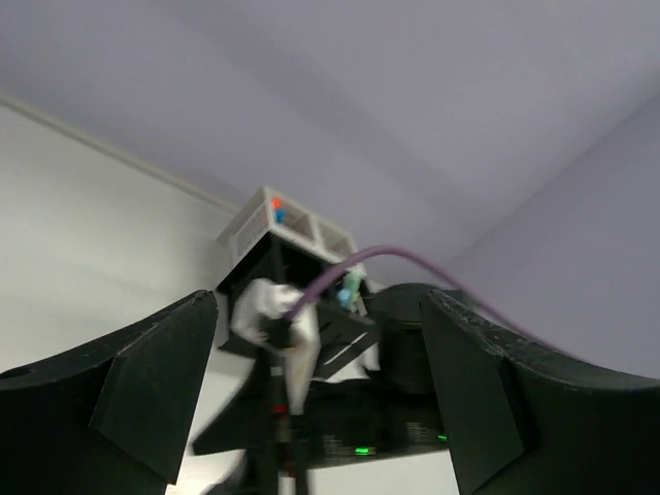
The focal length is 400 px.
(1) distance camera the spot at (52, 314)
Report lengths in centimetres. Number only.
Solution: 38.4
(2) Please estimate how far the spot at (582, 168) lies from the spot at (131, 180). Report lengths in centimetres. Number only.
Solution: 92.0
(3) Which has the larger depth value, the spot at (532, 373) or the spot at (582, 168)?
Solution: spot at (582, 168)
(4) Which object has the greater depth, the spot at (121, 432) or the spot at (62, 166)?
Solution: spot at (62, 166)
(5) Depth estimate for the spot at (131, 180), please. Report lengths in centimetres. Number only.
Solution: 59.9
